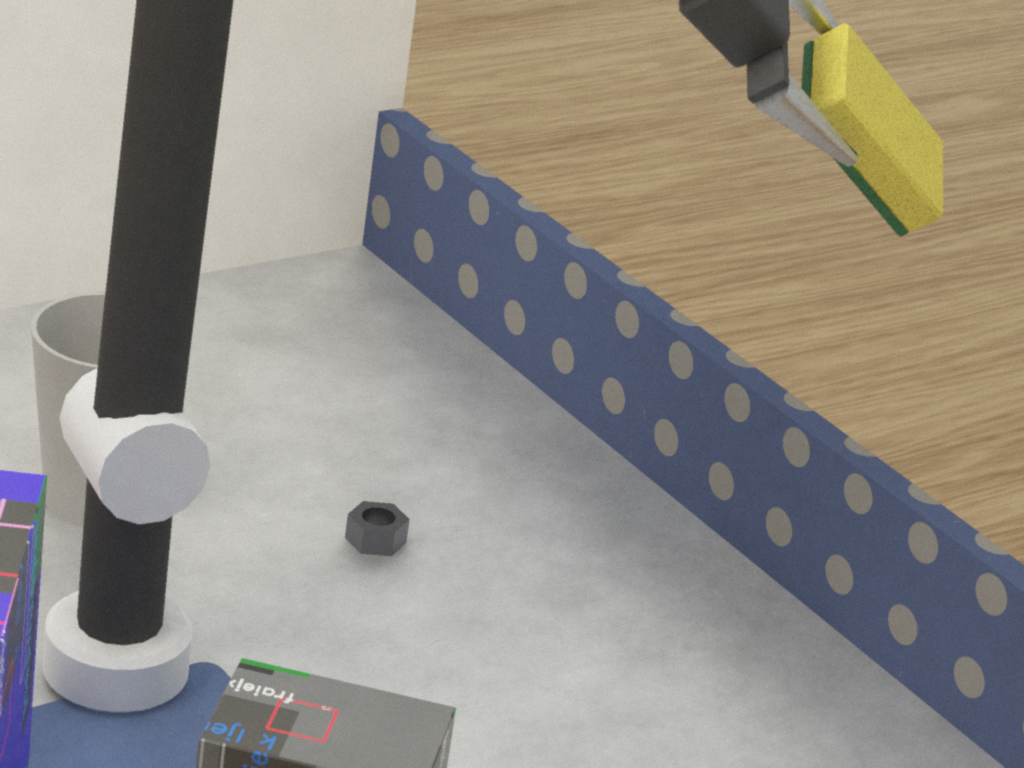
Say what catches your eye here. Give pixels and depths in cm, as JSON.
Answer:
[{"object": "nut", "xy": [377, 528], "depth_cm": 160.0}]

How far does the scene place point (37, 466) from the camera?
1.641 m

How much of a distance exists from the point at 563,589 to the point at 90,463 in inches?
13.58

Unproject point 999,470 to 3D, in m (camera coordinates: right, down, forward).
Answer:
(0.634, 0.112, 3.544)

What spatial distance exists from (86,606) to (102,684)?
4.2cm

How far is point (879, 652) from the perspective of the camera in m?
1.576

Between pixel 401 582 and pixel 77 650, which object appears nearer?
pixel 77 650

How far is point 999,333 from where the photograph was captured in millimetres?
3896

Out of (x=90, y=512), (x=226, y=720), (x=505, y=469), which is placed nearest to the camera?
(x=226, y=720)

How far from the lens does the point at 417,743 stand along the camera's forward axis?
3.833 feet

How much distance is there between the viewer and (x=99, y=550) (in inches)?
55.38

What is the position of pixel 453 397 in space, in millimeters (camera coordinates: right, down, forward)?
(-38, 9, 1785)

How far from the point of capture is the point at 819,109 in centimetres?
146.0

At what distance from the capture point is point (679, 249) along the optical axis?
399.2 centimetres

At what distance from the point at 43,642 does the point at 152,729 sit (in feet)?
0.313

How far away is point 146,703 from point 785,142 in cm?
307.7

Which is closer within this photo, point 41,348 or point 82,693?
point 82,693

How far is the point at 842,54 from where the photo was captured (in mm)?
1478
